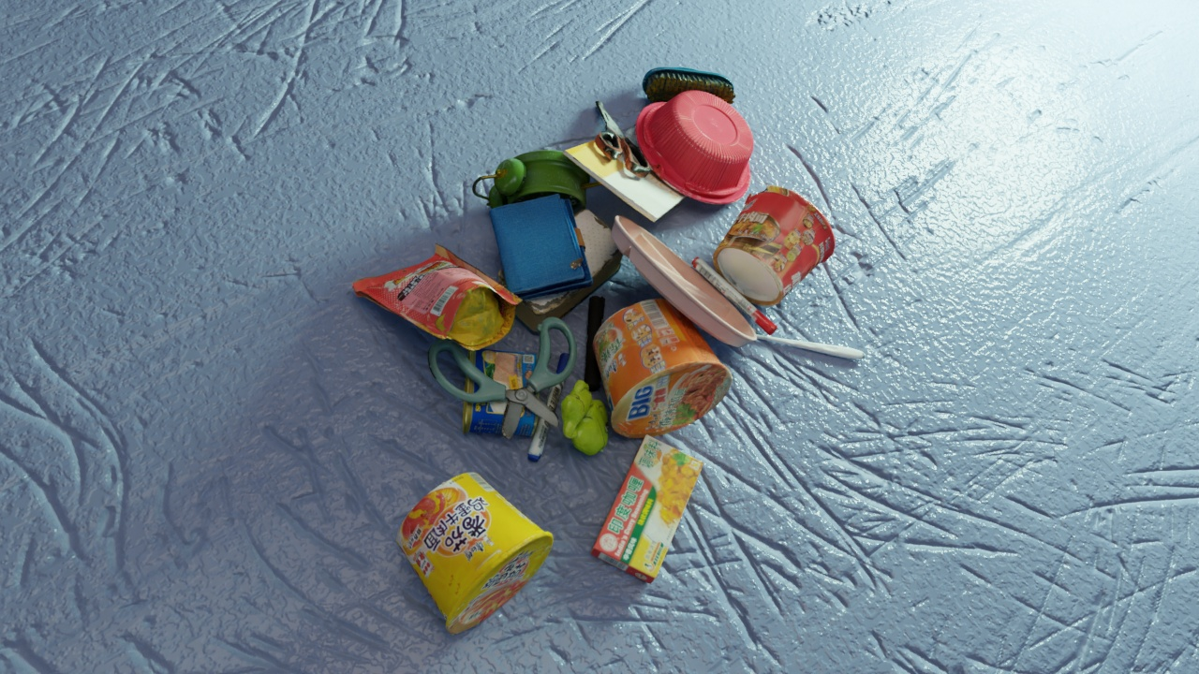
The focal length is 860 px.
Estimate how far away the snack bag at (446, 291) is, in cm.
101.2
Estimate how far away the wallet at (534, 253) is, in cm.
105.6
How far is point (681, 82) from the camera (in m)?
1.288
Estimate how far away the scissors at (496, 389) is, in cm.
98.8
